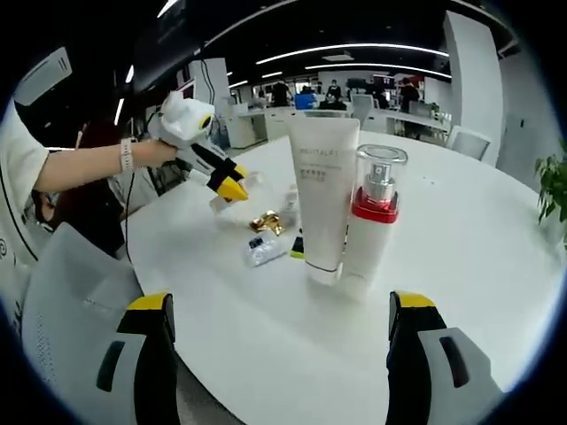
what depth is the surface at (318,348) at 0.153 m.
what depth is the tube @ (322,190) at 0.152 m.
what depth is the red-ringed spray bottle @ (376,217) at 0.126 m.
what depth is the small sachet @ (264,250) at 0.282 m.
